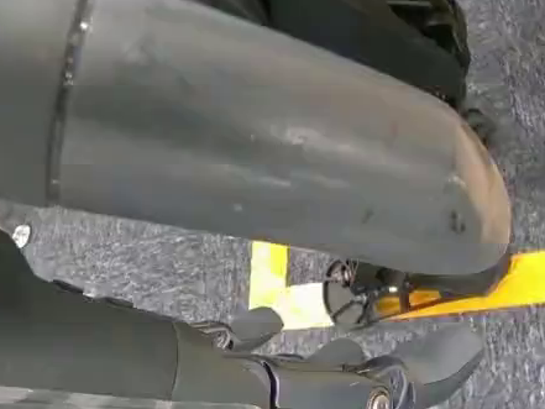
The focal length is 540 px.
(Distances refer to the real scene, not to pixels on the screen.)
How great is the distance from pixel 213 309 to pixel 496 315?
0.378 m

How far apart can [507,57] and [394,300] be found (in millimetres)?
350

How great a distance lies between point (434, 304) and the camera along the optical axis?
596mm

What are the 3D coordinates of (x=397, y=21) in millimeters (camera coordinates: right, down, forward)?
(60, -88, 251)

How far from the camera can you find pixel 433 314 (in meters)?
0.597

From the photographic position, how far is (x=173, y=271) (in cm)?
81.2

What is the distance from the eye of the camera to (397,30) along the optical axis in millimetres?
249

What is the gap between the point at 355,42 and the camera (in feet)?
0.815

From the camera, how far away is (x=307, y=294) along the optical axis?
691 mm

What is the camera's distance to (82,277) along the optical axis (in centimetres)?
89.8

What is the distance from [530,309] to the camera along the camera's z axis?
21.42 inches

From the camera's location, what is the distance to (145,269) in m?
0.838

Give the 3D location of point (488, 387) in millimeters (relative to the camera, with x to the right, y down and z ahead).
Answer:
(228, 194, 538)

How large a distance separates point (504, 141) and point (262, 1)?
1.638 feet

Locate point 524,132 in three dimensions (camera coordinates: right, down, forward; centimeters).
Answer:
(30.6, -8.7, 61.6)
